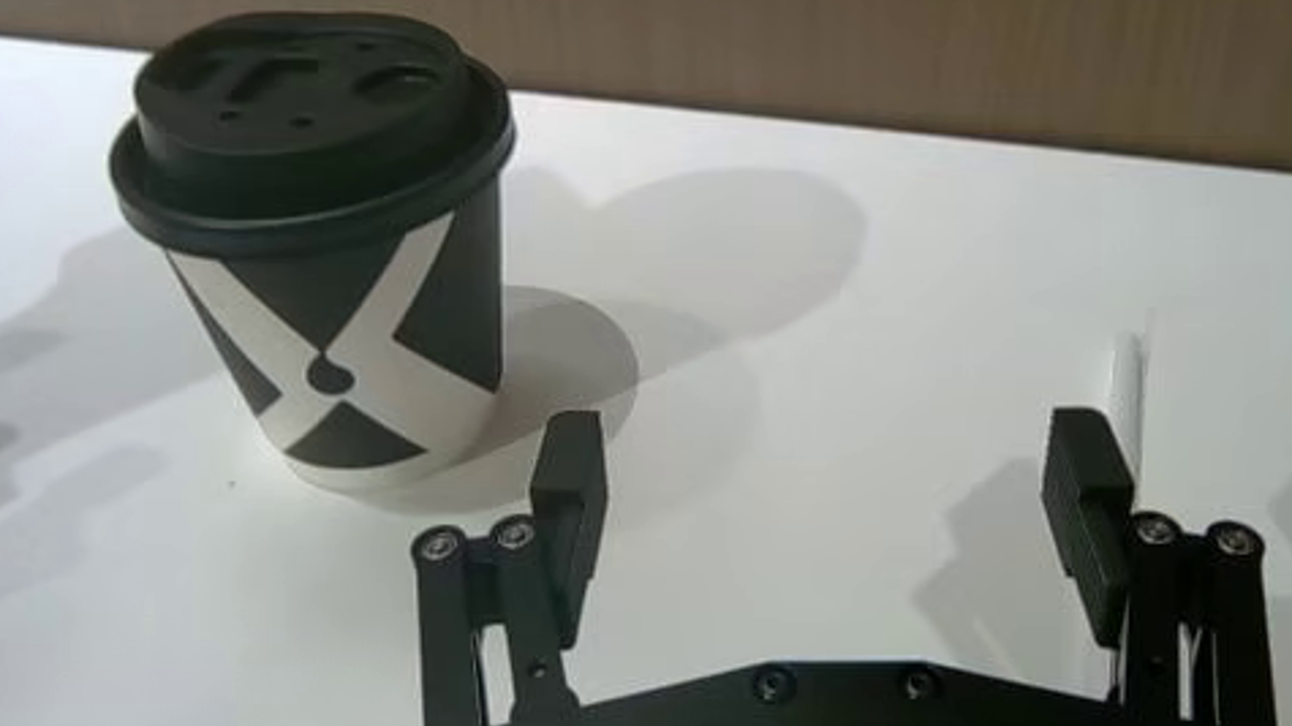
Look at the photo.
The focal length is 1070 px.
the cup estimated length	11.5 cm
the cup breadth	7.5 cm
